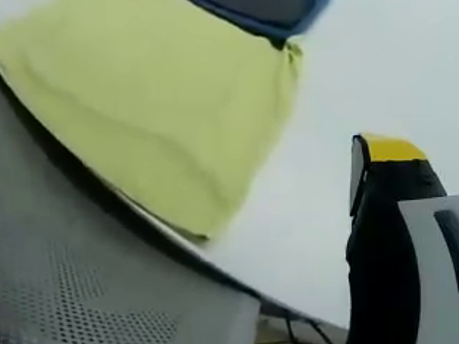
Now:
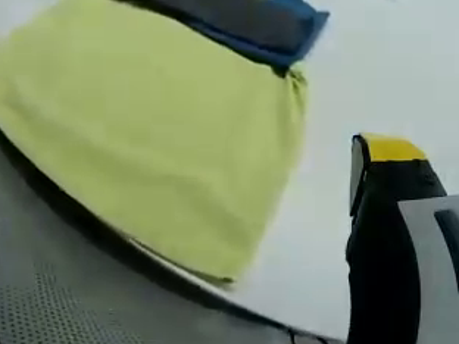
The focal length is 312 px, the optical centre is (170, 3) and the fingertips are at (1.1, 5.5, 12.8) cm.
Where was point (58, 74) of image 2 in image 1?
[67, 46]
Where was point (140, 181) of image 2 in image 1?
[132, 140]
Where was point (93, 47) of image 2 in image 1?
[102, 22]
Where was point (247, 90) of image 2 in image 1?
[243, 61]
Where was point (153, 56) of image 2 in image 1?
[157, 29]
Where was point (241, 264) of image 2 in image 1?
[219, 224]
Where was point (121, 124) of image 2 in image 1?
[120, 89]
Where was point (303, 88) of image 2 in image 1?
[299, 60]
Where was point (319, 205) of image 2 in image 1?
[306, 173]
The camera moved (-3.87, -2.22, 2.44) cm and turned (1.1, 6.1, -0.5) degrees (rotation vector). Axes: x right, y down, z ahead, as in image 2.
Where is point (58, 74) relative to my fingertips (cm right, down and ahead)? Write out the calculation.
In image 1: (67, 46)
Lens distortion: too large to triangulate
Estimated depth ≈ 33.0 cm
Right of the camera ≈ -12.7 cm
Down from the camera ≈ 8.0 cm
From the fingertips = (right, down, depth) - fingertips = (-12.7, 8.0, 33.0) - (1.1, 5.5, 12.8) = (-13.8, 2.5, 20.2) cm
Would the fingertips close on that exact spot? no
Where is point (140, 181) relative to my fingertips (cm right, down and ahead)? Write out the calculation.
In image 1: (132, 140)
Lens distortion: large, but it has little effect on this depth
Corrected for the turn = (132, 140) rotated by (-1.1, -6.1, 0.5) degrees = (96, 149)
Parallax in x = 96 - 140 = -44 px
Pixels from centre = 96 - 170 = -74 px
Depth = (focal length · move right - pixels from centre · move ahead) / parallax = (312 · (-3.87) - (-74) · 2.44) / (-44) = (-1207.44 - (-180.56)) / (-44) = -1026.88 / (-44) = 23.3 cm
Right of the camera ≈ -2.6 cm
Down from the camera ≈ 15.1 cm
From the fingertips = (right, down, depth) - fingertips = (-2.6, 15.1, 23.3) - (1.1, 5.5, 12.8) = (-3.7, 9.6, 10.5) cm
Would the fingertips close on that exact spot? no
